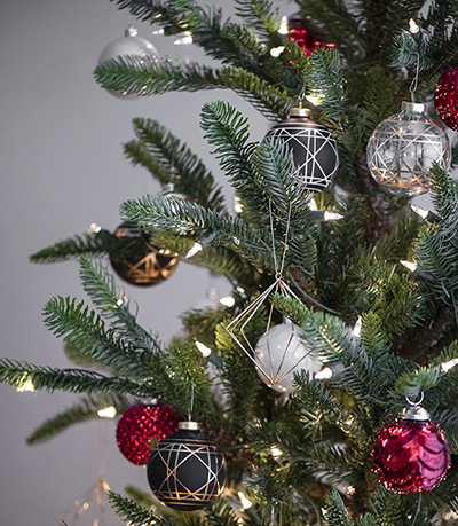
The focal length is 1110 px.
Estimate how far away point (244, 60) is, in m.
1.31
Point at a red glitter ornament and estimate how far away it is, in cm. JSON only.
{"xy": [411, 453], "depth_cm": 101.9}
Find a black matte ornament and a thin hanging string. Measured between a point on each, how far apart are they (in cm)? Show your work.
Black matte ornament: pixel (187, 469), depth ≈ 117.0 cm
Thin hanging string: pixel (285, 242), depth ≈ 109.9 cm
Difference across the image ≈ 25.7 cm
Depth difference = 117.0 − 109.9 = 7.1 cm
Straight-line distance = √(difference across the image² + depth difference²) = √(25.7² + 7.1²) = 26.7 cm
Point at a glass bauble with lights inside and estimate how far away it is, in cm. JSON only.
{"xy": [407, 150], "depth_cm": 112.7}
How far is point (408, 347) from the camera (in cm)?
125.0
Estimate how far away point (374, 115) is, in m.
1.24
